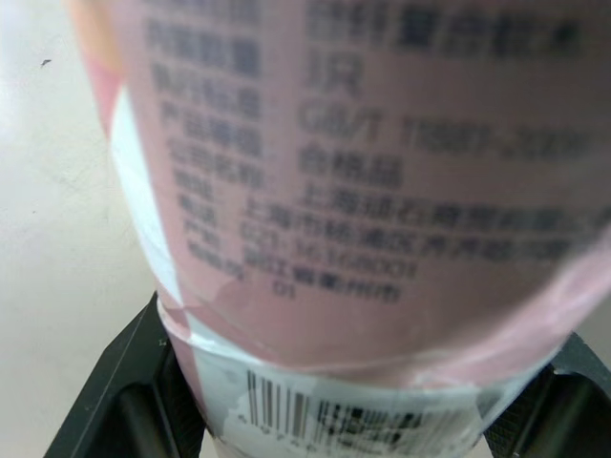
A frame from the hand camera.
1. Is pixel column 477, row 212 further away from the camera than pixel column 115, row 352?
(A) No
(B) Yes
A
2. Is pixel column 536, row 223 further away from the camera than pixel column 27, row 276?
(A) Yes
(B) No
B
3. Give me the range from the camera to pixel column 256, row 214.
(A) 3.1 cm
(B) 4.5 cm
B
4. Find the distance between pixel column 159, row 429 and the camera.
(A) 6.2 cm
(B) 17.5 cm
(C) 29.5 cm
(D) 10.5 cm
A
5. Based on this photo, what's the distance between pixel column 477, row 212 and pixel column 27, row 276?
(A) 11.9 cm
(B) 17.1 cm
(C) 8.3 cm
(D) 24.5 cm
A
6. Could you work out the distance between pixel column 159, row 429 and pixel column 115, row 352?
1.5 cm
